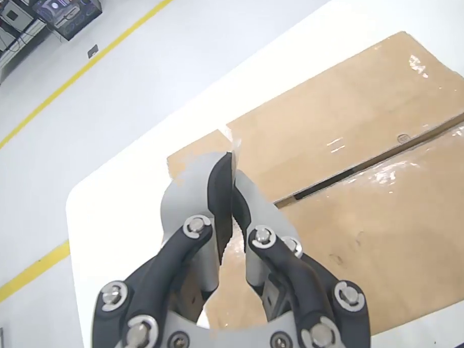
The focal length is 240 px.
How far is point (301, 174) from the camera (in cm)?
24.0
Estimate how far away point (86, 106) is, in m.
1.83
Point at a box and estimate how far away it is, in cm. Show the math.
Location: (374, 188)
Edges: (309, 80), (434, 310)
Size in the image = √((434 − 309)² + (310 − 80)²) = 262 px
Actual size ≈ 24.2 cm
Distance = focal length × actual size ÷ size in the image = 240 × 24.2 ÷ 262 = 22.2 cm
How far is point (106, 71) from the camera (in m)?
1.89
